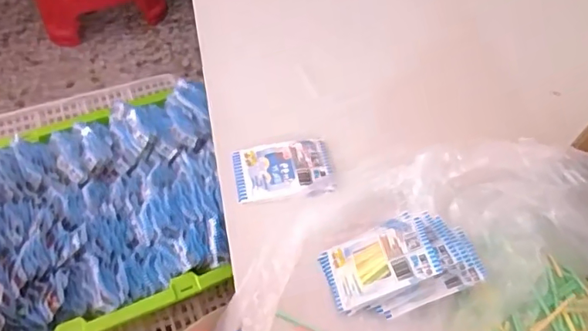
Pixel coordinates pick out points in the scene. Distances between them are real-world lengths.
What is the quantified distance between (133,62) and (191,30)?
0.691 feet

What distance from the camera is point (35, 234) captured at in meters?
0.70

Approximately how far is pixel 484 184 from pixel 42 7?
1.39 meters

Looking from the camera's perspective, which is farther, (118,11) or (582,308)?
(118,11)

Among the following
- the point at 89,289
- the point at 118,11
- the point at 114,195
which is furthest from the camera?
the point at 118,11

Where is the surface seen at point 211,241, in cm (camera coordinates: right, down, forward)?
(-11.7, 10.7, 71.3)

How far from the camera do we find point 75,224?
719 mm

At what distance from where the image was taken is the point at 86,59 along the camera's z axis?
4.903 ft

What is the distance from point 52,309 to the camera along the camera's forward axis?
64.8cm

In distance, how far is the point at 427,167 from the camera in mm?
526

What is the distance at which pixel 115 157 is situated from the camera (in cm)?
79.4

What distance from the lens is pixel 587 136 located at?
471 millimetres

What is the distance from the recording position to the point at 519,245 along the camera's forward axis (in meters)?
0.48

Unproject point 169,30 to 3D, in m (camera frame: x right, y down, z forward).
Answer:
(-0.388, -0.420, 1.578)

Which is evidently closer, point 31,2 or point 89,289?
point 89,289

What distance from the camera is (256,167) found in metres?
0.56

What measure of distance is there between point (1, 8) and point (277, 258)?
4.873ft

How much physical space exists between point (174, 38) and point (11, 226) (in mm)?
997

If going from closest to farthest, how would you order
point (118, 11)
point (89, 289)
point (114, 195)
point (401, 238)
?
point (401, 238) < point (89, 289) < point (114, 195) < point (118, 11)

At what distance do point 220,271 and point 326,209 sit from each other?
0.734 ft

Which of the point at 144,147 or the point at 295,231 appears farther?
the point at 144,147

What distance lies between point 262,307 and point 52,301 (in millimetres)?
337

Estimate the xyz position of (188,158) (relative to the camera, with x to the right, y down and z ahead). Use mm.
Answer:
(-167, -11, 802)
